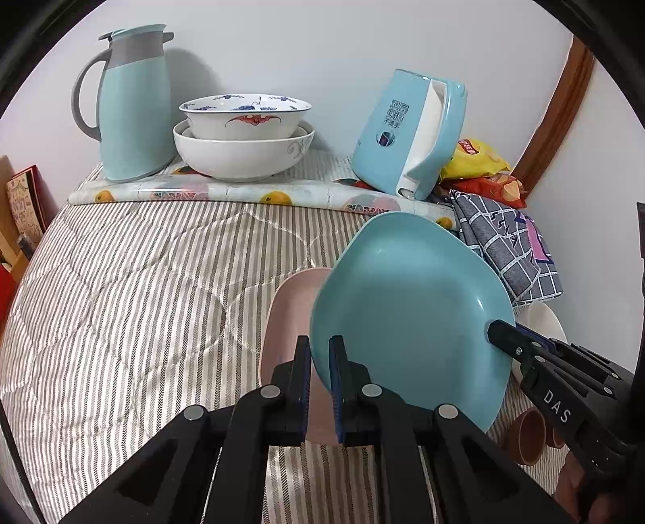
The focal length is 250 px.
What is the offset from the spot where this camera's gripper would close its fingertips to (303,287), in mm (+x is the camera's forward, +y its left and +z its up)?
(72, 12, 29)

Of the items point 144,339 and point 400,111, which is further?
point 400,111

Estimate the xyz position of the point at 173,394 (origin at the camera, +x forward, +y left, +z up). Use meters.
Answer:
(0.151, 0.111, -0.088)

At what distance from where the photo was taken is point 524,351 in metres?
0.110

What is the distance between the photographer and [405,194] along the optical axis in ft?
1.059

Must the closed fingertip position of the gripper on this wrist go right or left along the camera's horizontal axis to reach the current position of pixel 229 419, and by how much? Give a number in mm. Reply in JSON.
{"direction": "left", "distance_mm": 28}

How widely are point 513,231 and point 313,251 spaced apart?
1.161 ft

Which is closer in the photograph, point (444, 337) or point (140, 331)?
point (444, 337)

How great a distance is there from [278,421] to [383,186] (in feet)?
1.136

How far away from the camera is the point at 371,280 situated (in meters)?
0.153

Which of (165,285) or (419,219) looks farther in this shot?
(165,285)

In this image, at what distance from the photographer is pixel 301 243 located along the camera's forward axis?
0.267 m

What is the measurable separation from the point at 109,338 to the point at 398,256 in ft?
0.817

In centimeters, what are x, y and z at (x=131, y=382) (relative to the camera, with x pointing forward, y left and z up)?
(14.5, 15.1, -8.2)

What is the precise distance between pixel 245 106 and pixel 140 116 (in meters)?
0.172

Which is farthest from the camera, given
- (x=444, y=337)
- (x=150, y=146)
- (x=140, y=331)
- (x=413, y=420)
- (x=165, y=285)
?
(x=150, y=146)

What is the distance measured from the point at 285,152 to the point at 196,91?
24.4cm

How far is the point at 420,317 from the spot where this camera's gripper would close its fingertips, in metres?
0.072

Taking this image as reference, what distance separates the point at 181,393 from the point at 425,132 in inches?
15.06

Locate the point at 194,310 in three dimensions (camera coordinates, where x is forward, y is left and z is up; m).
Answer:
(0.195, 0.108, -0.026)

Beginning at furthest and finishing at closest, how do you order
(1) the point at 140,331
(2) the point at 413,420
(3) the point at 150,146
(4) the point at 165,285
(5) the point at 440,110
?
(3) the point at 150,146
(5) the point at 440,110
(4) the point at 165,285
(1) the point at 140,331
(2) the point at 413,420

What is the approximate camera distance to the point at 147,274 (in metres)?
0.202

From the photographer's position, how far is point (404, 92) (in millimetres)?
251

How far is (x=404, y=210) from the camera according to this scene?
0.311 metres

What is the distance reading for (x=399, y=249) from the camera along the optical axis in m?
0.163

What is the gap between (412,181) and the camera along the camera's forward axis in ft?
1.026

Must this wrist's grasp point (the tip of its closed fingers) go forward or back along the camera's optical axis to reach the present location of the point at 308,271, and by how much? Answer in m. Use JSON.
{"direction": "forward", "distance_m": 0.072}
